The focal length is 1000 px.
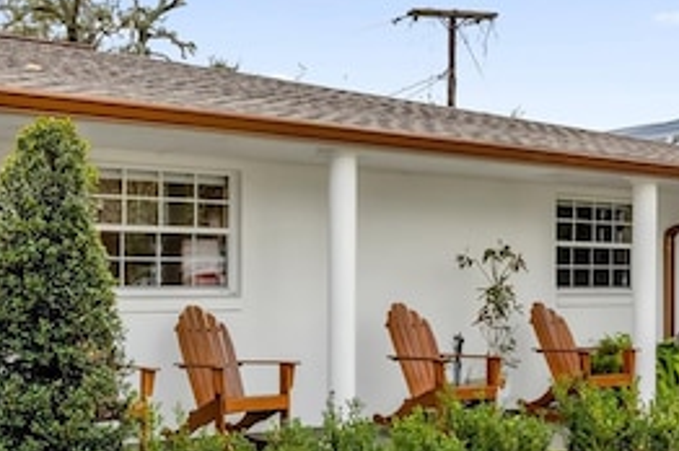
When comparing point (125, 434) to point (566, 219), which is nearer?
point (125, 434)

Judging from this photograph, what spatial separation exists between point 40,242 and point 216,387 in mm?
2583

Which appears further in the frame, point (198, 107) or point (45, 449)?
point (198, 107)

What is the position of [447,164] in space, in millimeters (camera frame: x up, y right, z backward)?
(501, 881, -8603)

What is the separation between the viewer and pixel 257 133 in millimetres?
6720

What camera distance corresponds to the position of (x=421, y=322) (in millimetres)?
8284

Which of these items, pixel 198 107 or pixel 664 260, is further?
pixel 664 260

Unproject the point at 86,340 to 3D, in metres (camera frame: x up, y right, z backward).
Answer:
(-0.55, -1.21, -4.69)

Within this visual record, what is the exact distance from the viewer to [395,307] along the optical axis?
8230 millimetres

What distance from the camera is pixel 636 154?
9620mm

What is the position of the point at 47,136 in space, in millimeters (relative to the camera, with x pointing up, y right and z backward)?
(430, -1404, -4740)

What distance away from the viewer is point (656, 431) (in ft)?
23.9

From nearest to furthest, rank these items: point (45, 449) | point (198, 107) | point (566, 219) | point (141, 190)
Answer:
1. point (45, 449)
2. point (198, 107)
3. point (141, 190)
4. point (566, 219)

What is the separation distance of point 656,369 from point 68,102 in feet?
21.0

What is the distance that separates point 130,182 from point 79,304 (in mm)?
3077

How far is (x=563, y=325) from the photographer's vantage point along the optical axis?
9.37 metres

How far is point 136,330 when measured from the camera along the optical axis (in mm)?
7540

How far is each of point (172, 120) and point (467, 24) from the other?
15803 mm

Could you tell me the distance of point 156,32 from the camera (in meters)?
19.5

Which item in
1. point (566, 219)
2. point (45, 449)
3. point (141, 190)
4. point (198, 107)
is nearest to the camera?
point (45, 449)

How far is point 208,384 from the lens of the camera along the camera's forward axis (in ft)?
23.1

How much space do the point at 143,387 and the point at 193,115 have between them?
1.77 m

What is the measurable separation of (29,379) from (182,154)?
3398mm
